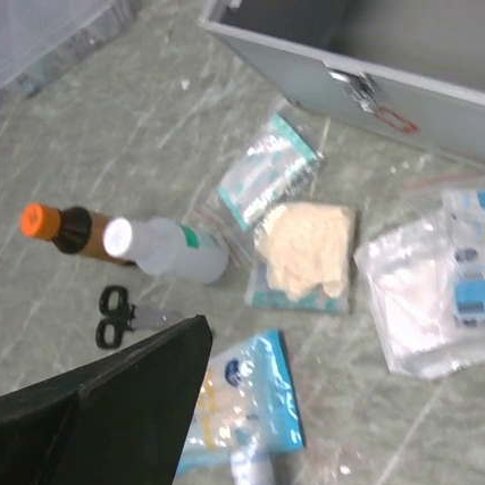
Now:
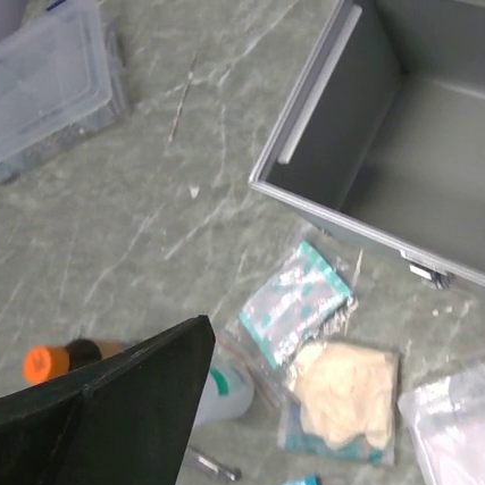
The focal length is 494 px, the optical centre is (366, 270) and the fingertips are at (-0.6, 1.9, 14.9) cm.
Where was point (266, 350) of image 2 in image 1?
[238, 215]
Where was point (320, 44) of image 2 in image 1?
out of view
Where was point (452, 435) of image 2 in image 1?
[400, 276]
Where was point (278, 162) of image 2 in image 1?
[229, 7]
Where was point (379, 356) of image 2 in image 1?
[337, 210]
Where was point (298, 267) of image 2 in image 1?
[269, 136]
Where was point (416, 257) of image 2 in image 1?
[336, 64]
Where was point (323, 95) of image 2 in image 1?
out of view
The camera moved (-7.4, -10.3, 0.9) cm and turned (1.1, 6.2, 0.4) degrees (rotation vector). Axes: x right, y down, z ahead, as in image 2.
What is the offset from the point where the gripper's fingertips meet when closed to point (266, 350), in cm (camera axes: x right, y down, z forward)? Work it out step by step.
Same point in image 1: (238, 215)
Lens distortion: small
Corrected for the turn = (238, 215) rotated by (-1.1, -6.2, -0.4) degrees = (179, 224)
Parallax in y = 224 - 350 = -126 px
Pixels from centre = 224 - 270 = -46 px
Depth = (focal length * move down - pixels from centre * move ahead) / parallax = (494 * (-10.3) - (-46) * 0.9) / (-126) = (-5088.2 - (-41.4)) / (-126) = -5046.8 / (-126) = 40.1 cm
Right of the camera = (x - centre x) * depth / focal length = (266 - 366) * 40.1 / 494 = -8.1 cm
Down from the camera = (y - centre y) * depth / focal length = (350 - 270) * 40.1 / 494 = 6.5 cm
From the fingertips = (right, down, depth) - fingertips = (-8.1, 6.5, 40.1) - (-0.6, 1.9, 14.9) = (-7.5, 4.6, 25.2) cm
Between the fingers? no
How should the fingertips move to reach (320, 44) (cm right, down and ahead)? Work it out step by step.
Same point in image 1: out of view, so can't triangulate
Estimated depth ~ 31.2 cm
Right of the camera = (x - centre x) * depth / focal length = (320 - 366) * 31.2 / 494 = -2.9 cm
Down from the camera = (y - centre y) * depth / focal length = (44 - 270) * 31.2 / 494 = -14.3 cm
From the fingertips = (right, down, depth) - fingertips = (-2.9, -14.3, 31.2) - (-0.6, 1.9, 14.9) = (-2.3, -16.2, 16.3) cm
Between the fingers? no
